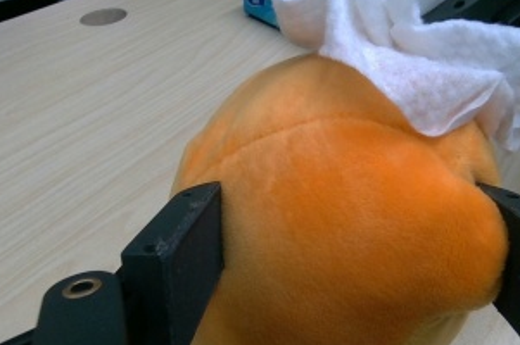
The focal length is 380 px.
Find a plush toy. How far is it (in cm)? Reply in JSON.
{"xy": [365, 233], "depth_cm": 7.3}
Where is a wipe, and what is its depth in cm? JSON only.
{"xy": [462, 71], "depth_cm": 8.9}
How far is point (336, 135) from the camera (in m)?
0.078
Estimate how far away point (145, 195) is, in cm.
22.5
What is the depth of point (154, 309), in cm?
6.4
